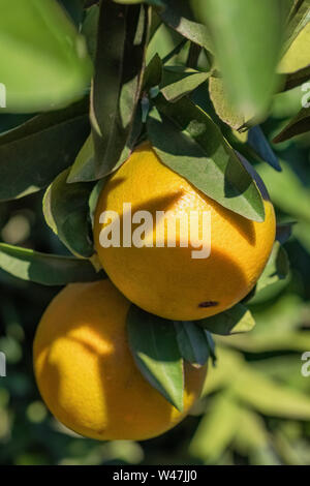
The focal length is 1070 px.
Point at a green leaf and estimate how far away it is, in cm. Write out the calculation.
Location: (203, 156)
Edges: (156, 98), (262, 219)
Span in pixels = sqrt((262 - 156)^2 + (219 - 98)^2) = 161 px
True span ≈ 6.6 cm
Depth = focal length * true span / span in pixels = 1070 * 6.6 / 161 = 43.9 cm
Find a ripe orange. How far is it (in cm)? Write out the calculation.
Location: (177, 265)
Edges: (104, 188), (247, 292)
Span in pixels = sqrt((247 - 104)^2 + (292 - 188)^2) = 177 px
True span ≈ 7.3 cm
Depth = focal length * true span / span in pixels = 1070 * 7.3 / 177 = 44.1 cm
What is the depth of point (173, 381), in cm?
47.6
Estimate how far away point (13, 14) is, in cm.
32.1
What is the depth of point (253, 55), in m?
0.296
